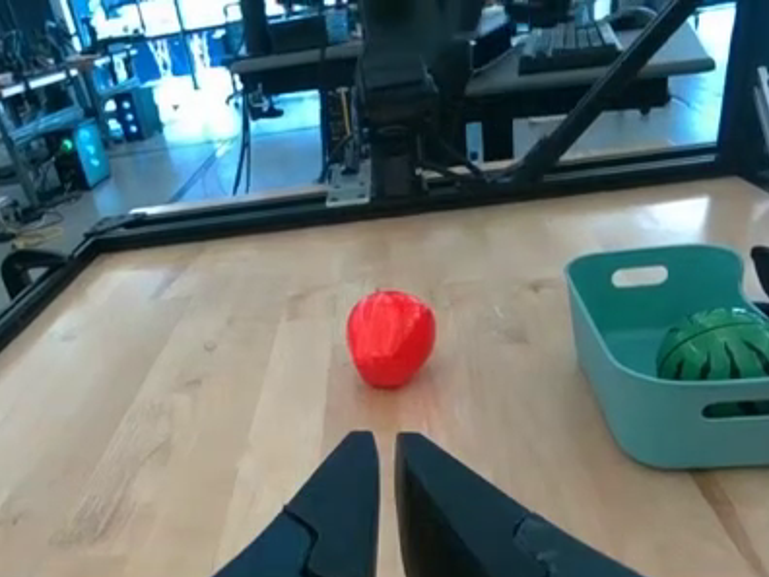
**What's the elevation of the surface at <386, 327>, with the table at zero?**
0.041 m

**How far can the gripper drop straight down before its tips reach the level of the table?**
0.160 m

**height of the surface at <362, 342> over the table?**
0.033 m

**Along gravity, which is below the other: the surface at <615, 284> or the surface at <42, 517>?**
The surface at <42, 517>

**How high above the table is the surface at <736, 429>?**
0.032 m

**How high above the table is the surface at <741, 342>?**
0.057 m

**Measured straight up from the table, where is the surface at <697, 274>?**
0.045 m

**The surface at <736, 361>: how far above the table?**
0.050 m

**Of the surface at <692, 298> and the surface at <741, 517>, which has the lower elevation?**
The surface at <741, 517>

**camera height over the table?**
0.232 m

